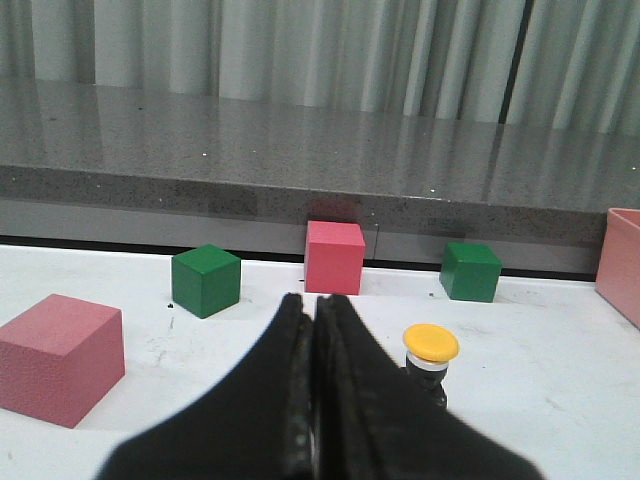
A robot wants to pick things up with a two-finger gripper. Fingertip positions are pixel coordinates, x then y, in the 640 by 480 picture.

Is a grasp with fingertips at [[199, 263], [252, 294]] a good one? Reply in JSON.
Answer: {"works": true}

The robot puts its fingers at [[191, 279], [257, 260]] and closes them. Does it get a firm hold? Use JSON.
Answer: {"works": false, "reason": "finger_hits_object"}

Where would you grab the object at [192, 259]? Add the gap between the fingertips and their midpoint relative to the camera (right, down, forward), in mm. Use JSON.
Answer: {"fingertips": [[158, 290], [251, 282]], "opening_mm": 89, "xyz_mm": [-112, 67, 482]}

